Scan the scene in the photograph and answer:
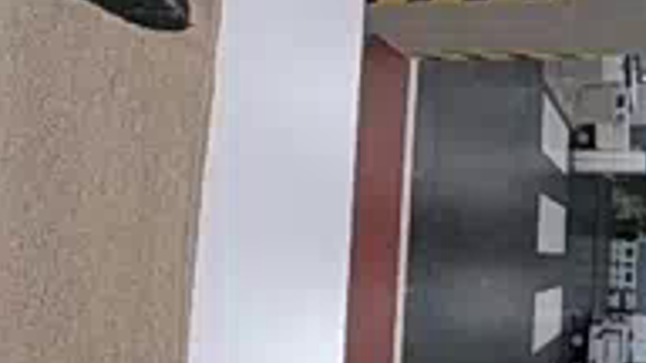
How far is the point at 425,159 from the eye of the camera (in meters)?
3.555

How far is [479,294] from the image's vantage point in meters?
4.582

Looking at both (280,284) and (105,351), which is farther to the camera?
(280,284)

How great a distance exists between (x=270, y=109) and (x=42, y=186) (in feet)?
0.661

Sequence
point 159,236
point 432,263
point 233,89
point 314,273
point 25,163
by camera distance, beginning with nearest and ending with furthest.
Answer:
point 25,163, point 159,236, point 233,89, point 314,273, point 432,263

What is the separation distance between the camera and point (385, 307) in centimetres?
315.1

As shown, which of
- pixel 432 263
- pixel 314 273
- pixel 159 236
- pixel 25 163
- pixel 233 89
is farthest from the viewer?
pixel 432 263

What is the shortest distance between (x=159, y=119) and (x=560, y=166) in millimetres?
7690

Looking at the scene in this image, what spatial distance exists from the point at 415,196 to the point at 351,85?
2.846m

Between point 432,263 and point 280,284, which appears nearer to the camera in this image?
point 280,284

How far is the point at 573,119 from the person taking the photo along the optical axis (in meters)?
7.749

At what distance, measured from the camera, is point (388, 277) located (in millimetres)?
3162

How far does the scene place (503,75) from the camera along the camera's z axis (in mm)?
5022

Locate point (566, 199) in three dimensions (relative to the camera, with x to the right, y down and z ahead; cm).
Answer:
(279.1, 20.7, 805.1)

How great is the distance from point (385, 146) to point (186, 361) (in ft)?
8.818

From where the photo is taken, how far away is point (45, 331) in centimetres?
33.9

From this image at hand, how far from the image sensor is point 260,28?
1.636ft

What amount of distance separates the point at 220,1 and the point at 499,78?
4717 millimetres

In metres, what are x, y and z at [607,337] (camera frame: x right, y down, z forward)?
(3.641, 2.022, 8.867)

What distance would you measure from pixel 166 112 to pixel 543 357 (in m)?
6.983

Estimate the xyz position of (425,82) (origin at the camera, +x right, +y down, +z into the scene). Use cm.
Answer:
(50.0, -47.9, 351.9)

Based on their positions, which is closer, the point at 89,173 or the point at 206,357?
the point at 89,173

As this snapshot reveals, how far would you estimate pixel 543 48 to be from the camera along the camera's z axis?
2716 mm
